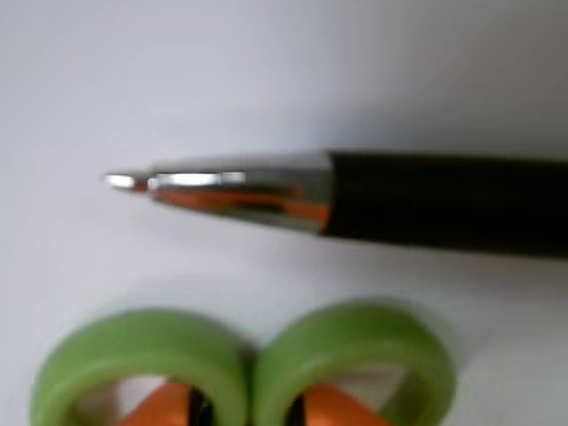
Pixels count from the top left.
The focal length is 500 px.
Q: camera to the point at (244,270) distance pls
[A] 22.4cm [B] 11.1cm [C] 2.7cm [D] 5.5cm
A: [D] 5.5cm
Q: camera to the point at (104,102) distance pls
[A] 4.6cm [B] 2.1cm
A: [A] 4.6cm
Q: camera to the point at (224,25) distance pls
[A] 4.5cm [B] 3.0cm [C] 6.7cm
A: [A] 4.5cm
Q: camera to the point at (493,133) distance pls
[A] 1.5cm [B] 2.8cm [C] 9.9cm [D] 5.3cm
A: [D] 5.3cm
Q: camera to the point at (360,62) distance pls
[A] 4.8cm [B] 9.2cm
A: [A] 4.8cm
